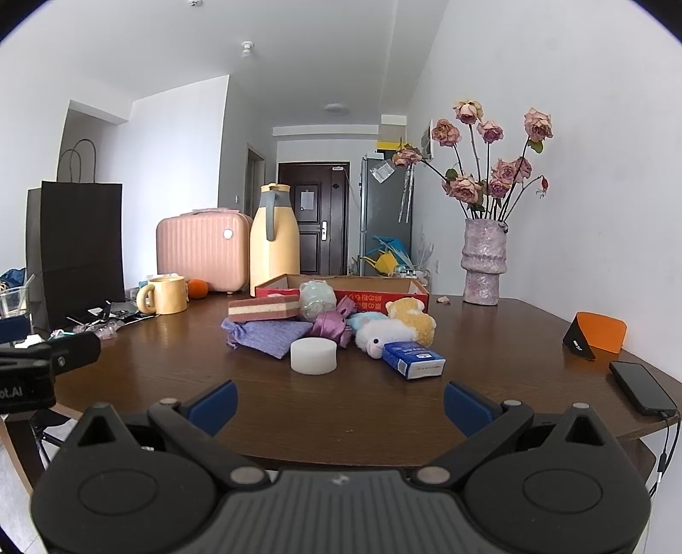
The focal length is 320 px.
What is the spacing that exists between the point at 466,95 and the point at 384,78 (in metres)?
1.86

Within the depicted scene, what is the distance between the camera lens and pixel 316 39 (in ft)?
6.58

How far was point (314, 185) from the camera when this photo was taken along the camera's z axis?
489.8 centimetres

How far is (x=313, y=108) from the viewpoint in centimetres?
366.9

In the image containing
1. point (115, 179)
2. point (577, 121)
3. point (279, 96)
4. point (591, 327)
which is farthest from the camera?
point (279, 96)

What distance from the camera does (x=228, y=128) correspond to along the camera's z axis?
2841 millimetres

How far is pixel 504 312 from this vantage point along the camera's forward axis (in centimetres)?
75.3

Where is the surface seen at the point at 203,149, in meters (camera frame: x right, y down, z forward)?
(-1.427, -1.631, 2.741)

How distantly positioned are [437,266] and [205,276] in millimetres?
1723

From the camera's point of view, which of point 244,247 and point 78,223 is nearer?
point 78,223

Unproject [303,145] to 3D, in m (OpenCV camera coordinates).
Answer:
(-0.634, -2.691, 4.726)

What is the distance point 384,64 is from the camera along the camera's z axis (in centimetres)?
238.6

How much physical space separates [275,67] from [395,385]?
3.40m

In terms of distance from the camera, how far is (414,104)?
284.6cm

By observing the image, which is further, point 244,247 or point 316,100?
point 316,100

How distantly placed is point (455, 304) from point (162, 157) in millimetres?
3389

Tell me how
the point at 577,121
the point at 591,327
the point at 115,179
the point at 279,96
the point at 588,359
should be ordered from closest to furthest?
the point at 588,359, the point at 591,327, the point at 577,121, the point at 115,179, the point at 279,96

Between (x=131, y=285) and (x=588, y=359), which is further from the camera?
(x=131, y=285)

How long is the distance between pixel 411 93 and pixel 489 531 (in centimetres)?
380.0

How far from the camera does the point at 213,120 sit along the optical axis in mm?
2670

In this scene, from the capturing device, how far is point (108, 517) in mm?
34

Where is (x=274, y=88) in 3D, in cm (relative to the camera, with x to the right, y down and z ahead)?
(-78.9, -256.2, 298.4)

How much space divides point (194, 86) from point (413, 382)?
148.16 inches
